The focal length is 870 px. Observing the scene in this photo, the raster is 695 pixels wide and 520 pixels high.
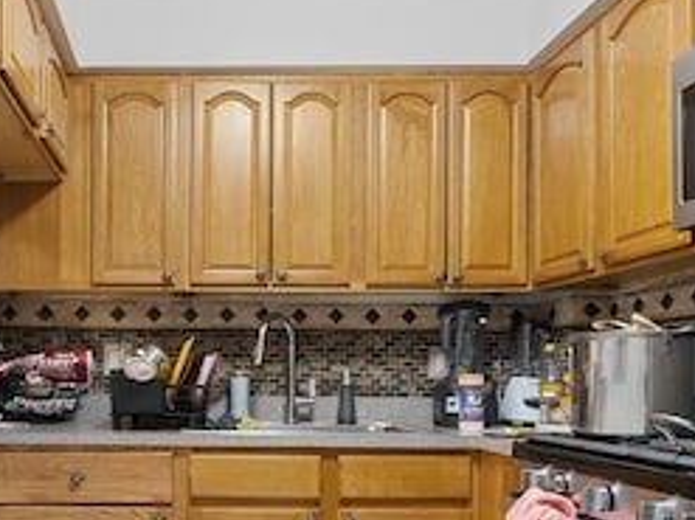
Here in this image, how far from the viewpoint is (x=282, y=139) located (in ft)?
10.4

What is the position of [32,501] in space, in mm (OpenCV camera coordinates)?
(-971, 746, 2515)

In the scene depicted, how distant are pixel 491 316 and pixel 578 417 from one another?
1.38 meters

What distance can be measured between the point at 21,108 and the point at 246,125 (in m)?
1.05

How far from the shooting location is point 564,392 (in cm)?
303

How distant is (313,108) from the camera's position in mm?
3206

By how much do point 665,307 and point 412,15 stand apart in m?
1.30

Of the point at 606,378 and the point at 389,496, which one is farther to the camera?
the point at 389,496

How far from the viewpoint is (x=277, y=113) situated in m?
3.17

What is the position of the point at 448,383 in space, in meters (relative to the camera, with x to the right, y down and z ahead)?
(0.36, 0.47, 3.35)

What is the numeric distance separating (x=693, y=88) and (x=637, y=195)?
40cm

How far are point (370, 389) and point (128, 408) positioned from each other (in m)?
0.99

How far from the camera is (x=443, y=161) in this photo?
129 inches

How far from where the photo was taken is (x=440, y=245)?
10.6 ft

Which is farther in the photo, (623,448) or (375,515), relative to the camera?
(375,515)

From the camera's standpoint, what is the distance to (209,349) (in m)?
3.30

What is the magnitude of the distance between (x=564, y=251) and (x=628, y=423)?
1.04 m

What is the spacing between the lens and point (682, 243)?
2.42 meters

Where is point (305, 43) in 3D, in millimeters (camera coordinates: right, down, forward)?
(-169, -736, 3195)

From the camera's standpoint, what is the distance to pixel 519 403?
3.16 m
